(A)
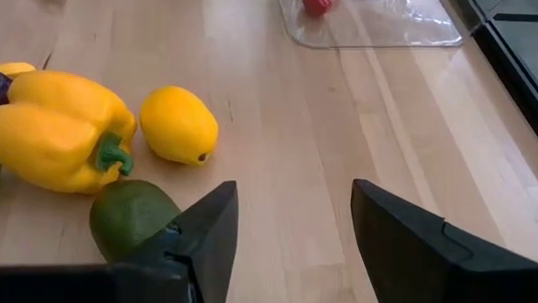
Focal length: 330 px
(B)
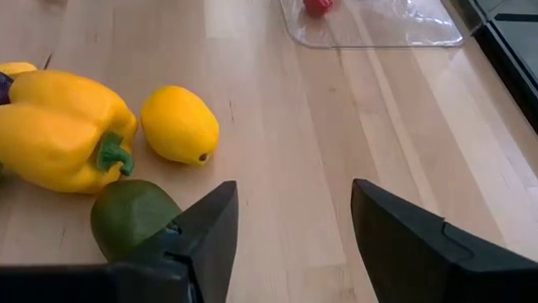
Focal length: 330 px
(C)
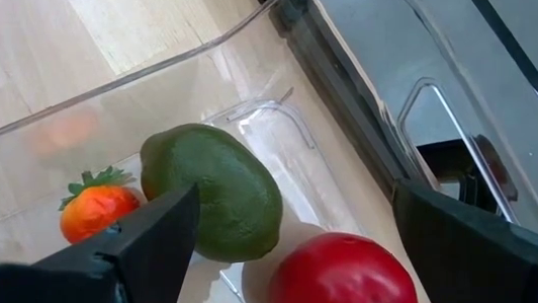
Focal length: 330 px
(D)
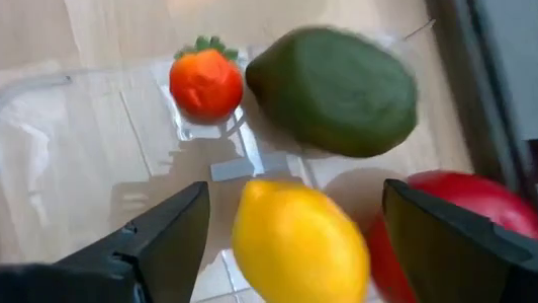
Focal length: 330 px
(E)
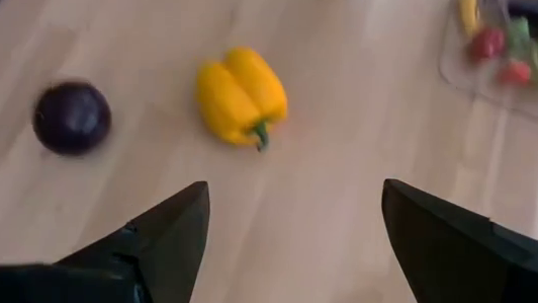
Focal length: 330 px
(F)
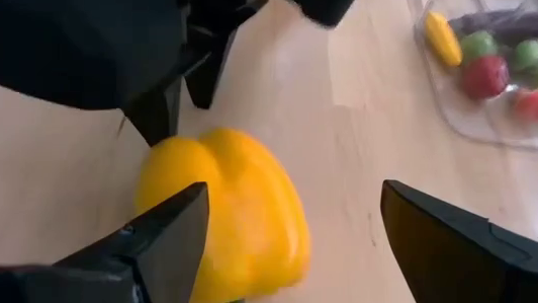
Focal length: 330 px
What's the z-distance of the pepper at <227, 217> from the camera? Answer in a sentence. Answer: In this image, the depth of the pepper at <227, 217> is roughly 5.0 inches.
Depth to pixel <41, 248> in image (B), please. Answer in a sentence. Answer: Pixel <41, 248> in image (B) appears at a camera distance of 8.4 inches.
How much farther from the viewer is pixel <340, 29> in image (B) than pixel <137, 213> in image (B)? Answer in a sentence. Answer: Behind pixel <137, 213> in image (B), at a greater camera distance, sits pixel <340, 29> in image (B), by 7.5 inches.
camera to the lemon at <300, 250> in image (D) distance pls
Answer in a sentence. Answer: The depth of the lemon at <300, 250> in image (D) is 4.4 inches.
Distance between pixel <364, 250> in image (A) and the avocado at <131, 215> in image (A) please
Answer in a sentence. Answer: Pixel <364, 250> in image (A) and the avocado at <131, 215> in image (A) sit about 5.6 inches from each other.
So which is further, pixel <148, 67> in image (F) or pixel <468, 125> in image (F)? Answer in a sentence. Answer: Of pixel <148, 67> in image (F) and pixel <468, 125> in image (F), the more distant from the viewpoint is pixel <468, 125> in image (F).
